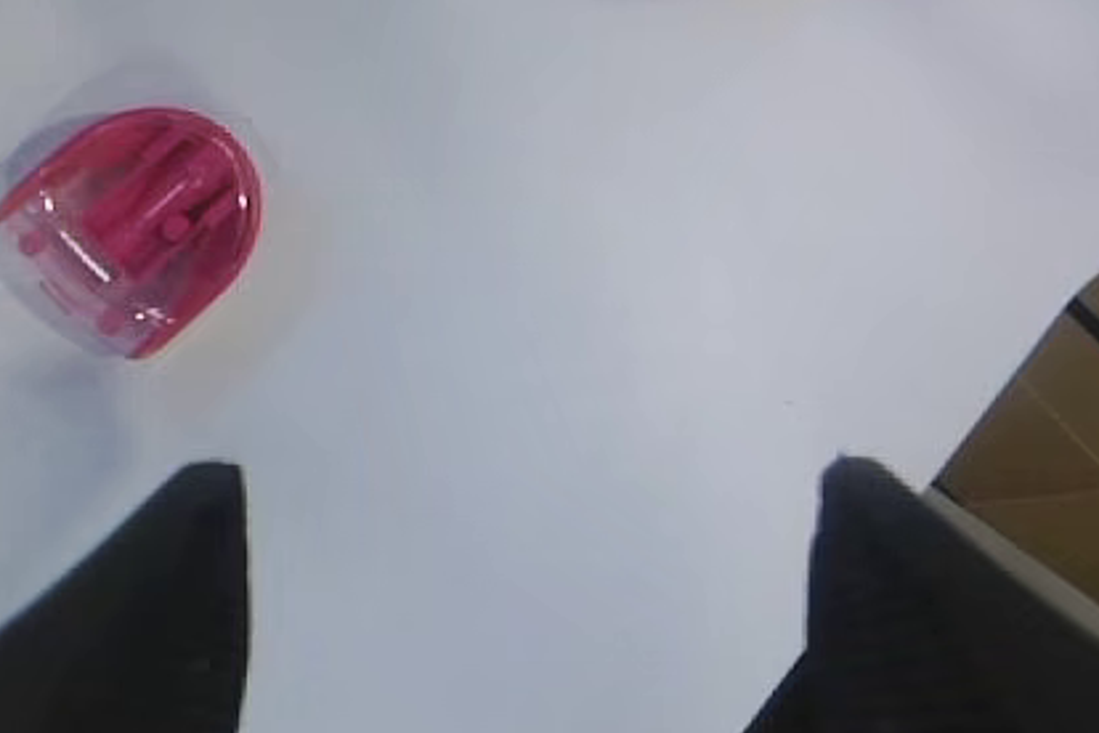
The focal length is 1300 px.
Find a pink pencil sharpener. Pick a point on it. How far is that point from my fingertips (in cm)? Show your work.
Where the fingertips would meet: at (533, 551), depth ≈ 12.0 cm
Pink pencil sharpener: at (131, 227), depth ≈ 22.2 cm
Ahead = object depth − fingertip depth = 22.2 − 12.0 = 10.2 cm
Right of the fingertips ≈ -6.7 cm
Down from the fingertips ≈ -2.8 cm
Distance = √(ahead² + right² + down²) = √(10.2² + (-6.7)² + (-2.8)²) = 12.5 cm
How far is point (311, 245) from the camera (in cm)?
24.5
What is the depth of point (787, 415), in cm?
27.3
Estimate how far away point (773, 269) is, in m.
0.273
